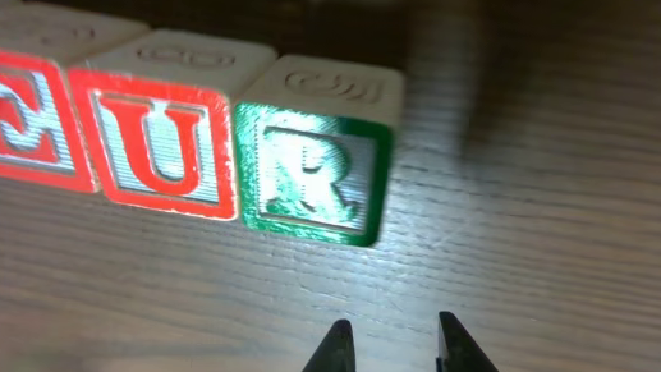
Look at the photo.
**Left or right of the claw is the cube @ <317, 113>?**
The cube @ <317, 113>? left.

